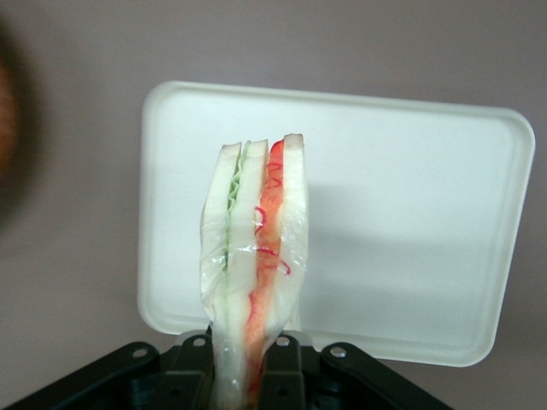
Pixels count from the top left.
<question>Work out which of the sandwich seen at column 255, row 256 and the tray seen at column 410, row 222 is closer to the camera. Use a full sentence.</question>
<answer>Depth-wise, of the sandwich seen at column 255, row 256 and the tray seen at column 410, row 222, the nearer is the sandwich.</answer>
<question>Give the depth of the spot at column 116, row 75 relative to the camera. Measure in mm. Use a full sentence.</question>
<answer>The scene depth at the spot at column 116, row 75 is 336 millimetres.</answer>
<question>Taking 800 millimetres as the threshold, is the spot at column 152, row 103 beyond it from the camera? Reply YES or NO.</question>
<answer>NO</answer>
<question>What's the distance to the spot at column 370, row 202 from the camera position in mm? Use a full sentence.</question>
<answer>The photo places the spot at column 370, row 202 at a depth of 336 millimetres.</answer>
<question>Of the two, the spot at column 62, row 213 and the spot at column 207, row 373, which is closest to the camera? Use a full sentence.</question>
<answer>In the depth comparison of the spot at column 62, row 213 and the spot at column 207, row 373, the closer one is the spot at column 207, row 373.</answer>
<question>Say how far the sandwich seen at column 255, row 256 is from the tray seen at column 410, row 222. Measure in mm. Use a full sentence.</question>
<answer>As the crow flies, the sandwich seen at column 255, row 256 to the tray seen at column 410, row 222 is 243 millimetres.</answer>
